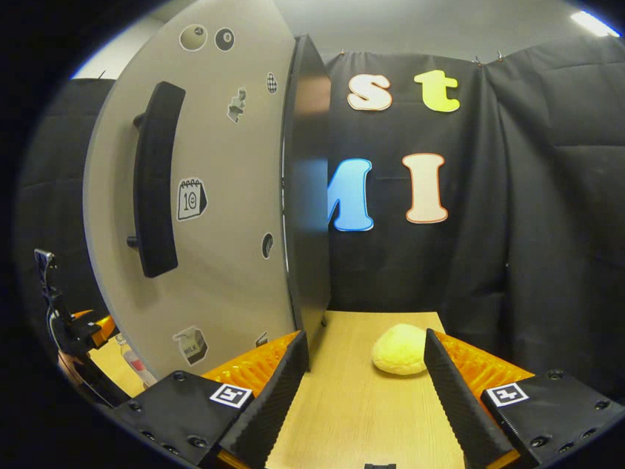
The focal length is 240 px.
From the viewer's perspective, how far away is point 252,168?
1.020ft

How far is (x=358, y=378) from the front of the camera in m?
0.45

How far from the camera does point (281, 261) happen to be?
412mm

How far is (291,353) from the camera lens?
0.393ft

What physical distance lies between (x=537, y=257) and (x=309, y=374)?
0.76 metres

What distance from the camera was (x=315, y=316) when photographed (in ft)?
1.79

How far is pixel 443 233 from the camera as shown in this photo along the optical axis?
73.3 centimetres

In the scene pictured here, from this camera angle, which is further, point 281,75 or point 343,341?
point 343,341

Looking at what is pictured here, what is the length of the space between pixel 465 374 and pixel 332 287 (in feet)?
2.66

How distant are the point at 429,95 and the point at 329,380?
1.12m

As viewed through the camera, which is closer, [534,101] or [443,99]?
[534,101]

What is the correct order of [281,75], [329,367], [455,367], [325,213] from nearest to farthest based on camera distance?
[455,367]
[281,75]
[329,367]
[325,213]

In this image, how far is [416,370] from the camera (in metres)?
0.42

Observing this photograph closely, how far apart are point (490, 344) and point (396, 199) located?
753mm

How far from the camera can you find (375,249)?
2.667ft

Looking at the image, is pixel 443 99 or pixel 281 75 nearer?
pixel 281 75

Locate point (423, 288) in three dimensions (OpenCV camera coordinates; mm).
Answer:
(404, 230, 780)

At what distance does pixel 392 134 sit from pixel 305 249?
600mm

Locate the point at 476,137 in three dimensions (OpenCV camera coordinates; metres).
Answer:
(0.577, -0.419, 0.646)

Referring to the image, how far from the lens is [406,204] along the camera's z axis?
0.77 m

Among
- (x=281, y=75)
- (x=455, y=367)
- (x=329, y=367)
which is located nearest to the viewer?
(x=455, y=367)

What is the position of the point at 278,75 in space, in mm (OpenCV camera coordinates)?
(-79, -305, 319)

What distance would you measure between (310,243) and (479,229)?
23.43 inches
